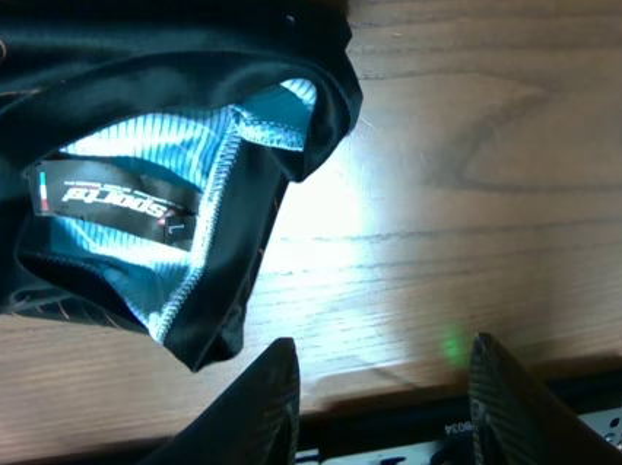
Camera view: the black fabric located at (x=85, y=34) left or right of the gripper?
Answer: left
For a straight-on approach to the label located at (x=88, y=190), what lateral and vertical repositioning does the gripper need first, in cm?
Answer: 9.6 cm left, then 1.0 cm up
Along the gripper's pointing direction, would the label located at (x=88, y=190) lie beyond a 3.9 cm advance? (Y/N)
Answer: Y
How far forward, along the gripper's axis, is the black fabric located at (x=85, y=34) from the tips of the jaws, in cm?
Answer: 5.2 cm
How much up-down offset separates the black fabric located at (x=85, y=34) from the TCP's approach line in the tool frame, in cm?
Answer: 6.0 cm up
